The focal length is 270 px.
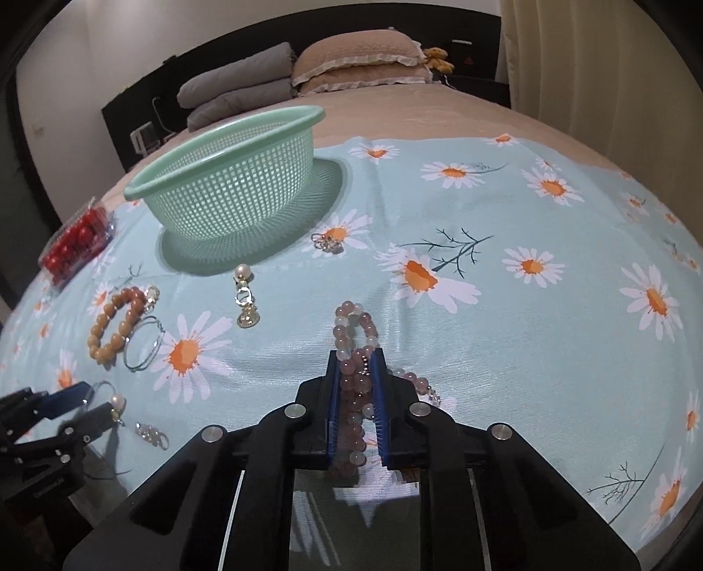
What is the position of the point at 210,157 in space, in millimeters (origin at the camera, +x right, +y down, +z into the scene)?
(-89, -85, 140)

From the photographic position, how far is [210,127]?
0.973 meters

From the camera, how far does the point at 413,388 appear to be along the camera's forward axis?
0.298ft

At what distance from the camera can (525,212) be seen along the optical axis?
0.584 feet

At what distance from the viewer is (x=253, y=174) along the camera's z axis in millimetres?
172

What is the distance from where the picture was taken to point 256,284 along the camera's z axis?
6.82 inches

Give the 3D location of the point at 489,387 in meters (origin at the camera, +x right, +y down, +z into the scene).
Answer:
(0.062, 0.043, 0.104)

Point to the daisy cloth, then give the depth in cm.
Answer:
(505,352), 11.3 cm

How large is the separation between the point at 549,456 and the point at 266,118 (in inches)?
15.55

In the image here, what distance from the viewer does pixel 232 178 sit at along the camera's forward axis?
163 millimetres

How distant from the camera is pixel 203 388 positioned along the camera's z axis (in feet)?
0.400

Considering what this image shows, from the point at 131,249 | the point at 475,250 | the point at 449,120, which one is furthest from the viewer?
the point at 449,120

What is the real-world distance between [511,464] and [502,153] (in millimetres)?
319

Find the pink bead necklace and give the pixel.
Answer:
(352, 387)

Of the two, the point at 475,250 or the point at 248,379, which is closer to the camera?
the point at 248,379

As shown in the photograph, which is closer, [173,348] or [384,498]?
[384,498]

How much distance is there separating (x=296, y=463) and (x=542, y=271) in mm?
166

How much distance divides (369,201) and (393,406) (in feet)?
0.582

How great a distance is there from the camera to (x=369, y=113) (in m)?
0.477
